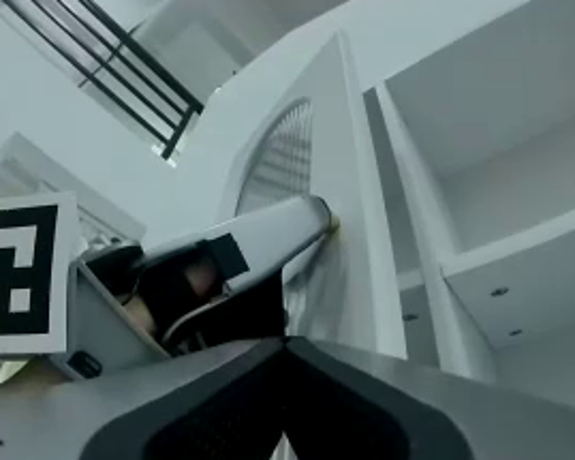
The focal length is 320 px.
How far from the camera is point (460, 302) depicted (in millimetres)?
253

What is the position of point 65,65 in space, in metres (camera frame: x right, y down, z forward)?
(-1.355, -0.956, 1.562)

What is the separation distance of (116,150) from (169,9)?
2.372 m

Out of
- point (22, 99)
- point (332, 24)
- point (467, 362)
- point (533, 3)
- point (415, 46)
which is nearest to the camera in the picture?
point (467, 362)

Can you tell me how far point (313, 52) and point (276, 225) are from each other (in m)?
1.554

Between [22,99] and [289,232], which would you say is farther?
[22,99]

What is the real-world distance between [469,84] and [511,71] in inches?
2.72

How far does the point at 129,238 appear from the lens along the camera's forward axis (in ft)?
5.304

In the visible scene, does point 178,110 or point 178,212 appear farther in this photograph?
point 178,110

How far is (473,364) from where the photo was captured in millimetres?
228

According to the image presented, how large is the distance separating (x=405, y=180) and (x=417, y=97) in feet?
0.727

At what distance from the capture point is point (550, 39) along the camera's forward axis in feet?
1.095

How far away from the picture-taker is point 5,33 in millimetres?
1099

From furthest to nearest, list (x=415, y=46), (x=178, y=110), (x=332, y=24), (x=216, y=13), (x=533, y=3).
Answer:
(x=216, y=13) > (x=178, y=110) > (x=332, y=24) > (x=415, y=46) > (x=533, y=3)

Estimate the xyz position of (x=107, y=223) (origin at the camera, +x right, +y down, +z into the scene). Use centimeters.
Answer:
(-91.7, -1.4, 153.8)

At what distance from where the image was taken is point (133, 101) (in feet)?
6.313

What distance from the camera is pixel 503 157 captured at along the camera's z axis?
501mm

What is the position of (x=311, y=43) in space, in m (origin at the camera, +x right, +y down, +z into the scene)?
(0.128, -0.977, 1.529)

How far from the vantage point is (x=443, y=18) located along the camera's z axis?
2.843ft

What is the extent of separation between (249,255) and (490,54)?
1.497 ft

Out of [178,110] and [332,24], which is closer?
[332,24]

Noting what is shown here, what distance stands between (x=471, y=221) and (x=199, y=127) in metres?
1.867

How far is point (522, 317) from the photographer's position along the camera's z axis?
0.291 m
